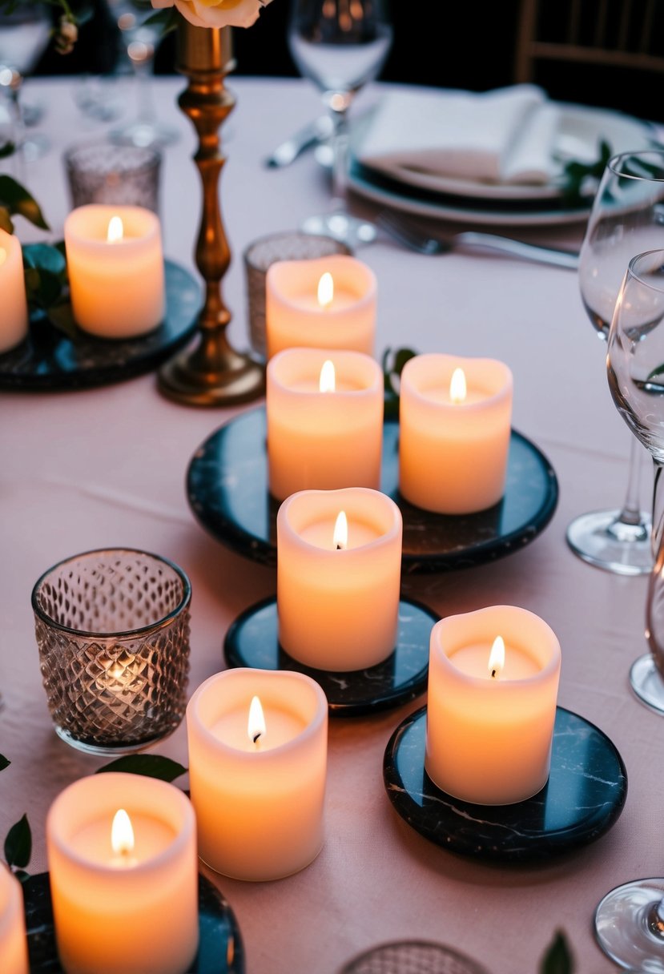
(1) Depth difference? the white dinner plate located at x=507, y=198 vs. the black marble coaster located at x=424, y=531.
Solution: Something like 31.8cm.
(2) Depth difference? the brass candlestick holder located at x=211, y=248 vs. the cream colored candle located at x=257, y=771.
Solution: Something like 34.2cm.
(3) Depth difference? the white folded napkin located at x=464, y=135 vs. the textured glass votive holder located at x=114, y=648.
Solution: Something like 47.6cm.
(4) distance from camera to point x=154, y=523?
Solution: Approximately 103.9cm.
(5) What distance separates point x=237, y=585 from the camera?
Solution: Point x=237, y=585 sits about 99.7cm away.
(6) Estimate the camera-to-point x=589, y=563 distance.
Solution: The camera is 100.9cm from point x=589, y=563.
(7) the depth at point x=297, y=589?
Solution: Depth: 90.0cm.
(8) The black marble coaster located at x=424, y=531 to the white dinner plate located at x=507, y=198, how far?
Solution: About 39.6cm.
